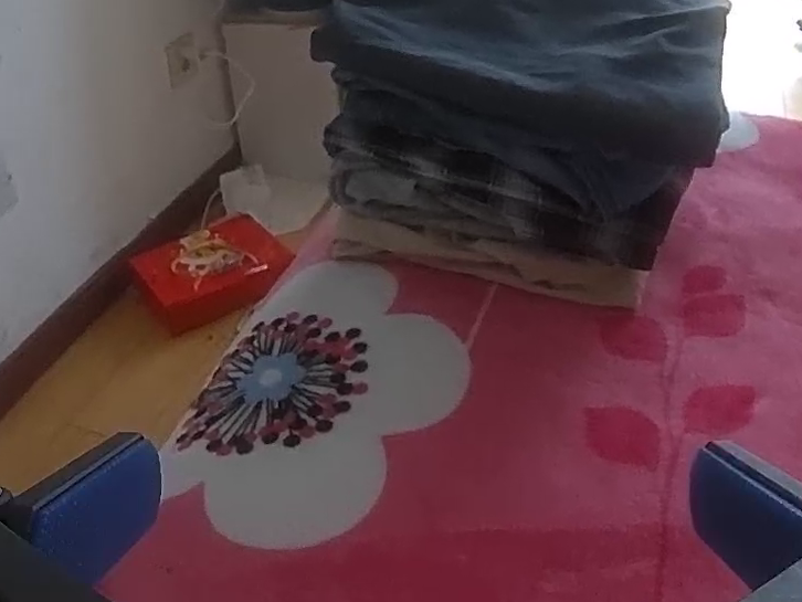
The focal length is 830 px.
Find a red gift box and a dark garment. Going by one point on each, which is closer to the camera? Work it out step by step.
Red gift box: pixel (221, 267), depth ≈ 132.9 cm
Dark garment: pixel (571, 43), depth ≈ 50.8 cm
Comparison: 50.8 < 132.9
Closer to the camera: dark garment
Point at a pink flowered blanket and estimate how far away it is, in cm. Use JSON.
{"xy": [418, 472], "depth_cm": 40.7}
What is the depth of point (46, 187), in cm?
118.5
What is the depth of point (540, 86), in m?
0.458
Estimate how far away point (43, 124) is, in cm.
115.3
